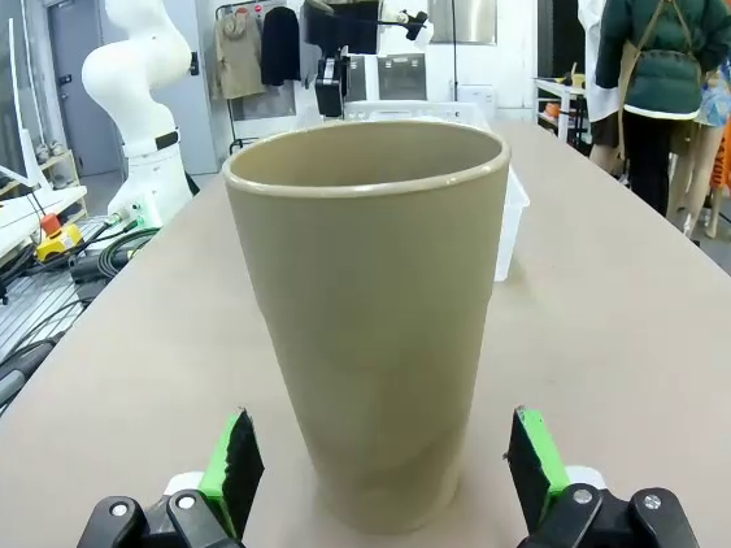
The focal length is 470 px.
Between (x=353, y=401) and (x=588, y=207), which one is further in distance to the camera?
(x=588, y=207)

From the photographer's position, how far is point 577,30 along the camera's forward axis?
140.35 inches

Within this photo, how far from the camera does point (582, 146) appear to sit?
2618 millimetres

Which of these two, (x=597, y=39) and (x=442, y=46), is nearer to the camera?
(x=597, y=39)

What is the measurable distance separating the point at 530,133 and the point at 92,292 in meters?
0.83

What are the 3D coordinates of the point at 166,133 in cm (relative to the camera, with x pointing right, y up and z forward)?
(-37.7, 26.8, 81.6)

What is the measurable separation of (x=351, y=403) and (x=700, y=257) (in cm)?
41.9

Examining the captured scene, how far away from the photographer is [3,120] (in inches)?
33.02

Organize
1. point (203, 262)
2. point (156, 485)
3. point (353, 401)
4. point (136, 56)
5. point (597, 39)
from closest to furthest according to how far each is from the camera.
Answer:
point (353, 401) → point (156, 485) → point (203, 262) → point (136, 56) → point (597, 39)

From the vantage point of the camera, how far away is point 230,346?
323 millimetres

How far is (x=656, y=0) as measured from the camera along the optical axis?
51.34 inches

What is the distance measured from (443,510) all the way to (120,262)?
72.8 centimetres

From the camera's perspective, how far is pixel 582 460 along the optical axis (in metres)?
0.21

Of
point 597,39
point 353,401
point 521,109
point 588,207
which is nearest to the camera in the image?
point 353,401

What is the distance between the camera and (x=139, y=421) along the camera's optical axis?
0.26 m

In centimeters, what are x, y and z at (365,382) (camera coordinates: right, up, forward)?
(0.0, -3.1, 13.4)

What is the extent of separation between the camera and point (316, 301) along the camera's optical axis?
12.1cm

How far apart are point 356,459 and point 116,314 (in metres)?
0.30

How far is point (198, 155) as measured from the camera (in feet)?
12.70

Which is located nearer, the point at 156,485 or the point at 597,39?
the point at 156,485

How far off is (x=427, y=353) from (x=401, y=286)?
0.086 ft

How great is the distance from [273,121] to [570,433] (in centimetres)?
414.0

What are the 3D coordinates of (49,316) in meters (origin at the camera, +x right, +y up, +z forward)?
(-0.508, -0.064, 0.640)
